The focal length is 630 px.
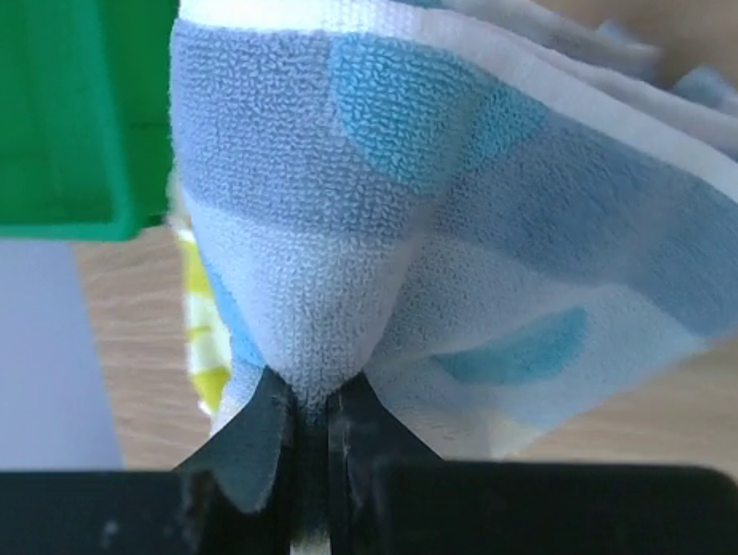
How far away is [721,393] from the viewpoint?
0.673 feet

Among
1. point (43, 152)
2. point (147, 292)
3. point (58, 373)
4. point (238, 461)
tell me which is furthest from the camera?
point (58, 373)

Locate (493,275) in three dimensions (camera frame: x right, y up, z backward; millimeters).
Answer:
(28, 0, -145)

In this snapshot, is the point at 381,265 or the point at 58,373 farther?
the point at 58,373

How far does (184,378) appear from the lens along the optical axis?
1.452 feet

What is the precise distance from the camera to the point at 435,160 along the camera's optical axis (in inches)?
4.32

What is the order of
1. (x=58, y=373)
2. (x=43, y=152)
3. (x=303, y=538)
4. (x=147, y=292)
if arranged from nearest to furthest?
(x=303, y=538) < (x=147, y=292) < (x=43, y=152) < (x=58, y=373)

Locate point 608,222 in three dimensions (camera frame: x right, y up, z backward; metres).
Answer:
(0.054, 0.012, -0.145)

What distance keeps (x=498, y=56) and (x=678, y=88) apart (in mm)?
110

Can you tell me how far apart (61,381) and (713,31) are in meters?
0.574

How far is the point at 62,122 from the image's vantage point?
1.602 feet

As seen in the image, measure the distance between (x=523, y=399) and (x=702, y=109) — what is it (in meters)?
0.092

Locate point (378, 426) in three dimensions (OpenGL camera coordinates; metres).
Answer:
(0.001, -0.024, -0.099)

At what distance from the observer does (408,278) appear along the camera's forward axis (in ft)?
0.430

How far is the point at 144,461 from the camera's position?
0.522 metres

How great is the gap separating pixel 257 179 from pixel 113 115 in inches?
9.87

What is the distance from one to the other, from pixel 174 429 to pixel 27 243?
0.782 ft

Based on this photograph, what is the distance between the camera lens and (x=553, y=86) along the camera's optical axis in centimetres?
11.9

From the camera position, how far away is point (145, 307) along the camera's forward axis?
0.461 metres

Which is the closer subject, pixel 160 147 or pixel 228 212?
pixel 228 212

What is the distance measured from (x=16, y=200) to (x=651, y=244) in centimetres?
49.6

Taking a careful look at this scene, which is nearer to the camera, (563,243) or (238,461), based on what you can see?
(238,461)

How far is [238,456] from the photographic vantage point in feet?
0.278
